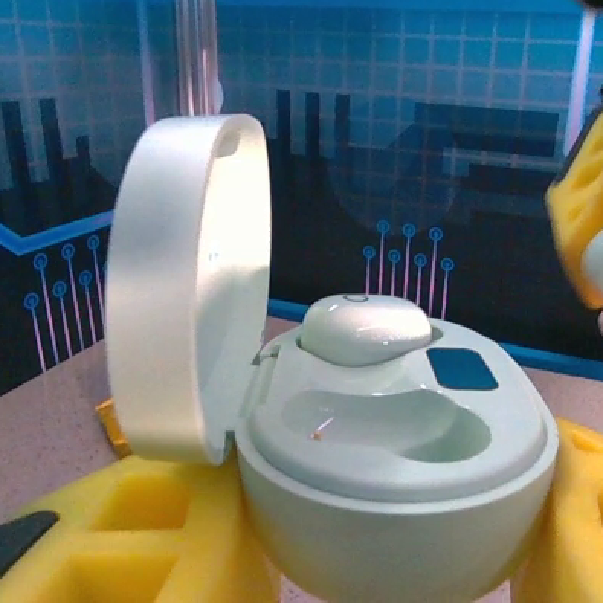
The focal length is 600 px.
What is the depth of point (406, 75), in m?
0.733
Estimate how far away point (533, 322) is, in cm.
76.1
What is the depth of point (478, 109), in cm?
71.4
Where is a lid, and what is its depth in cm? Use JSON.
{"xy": [190, 237], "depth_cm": 5.3}
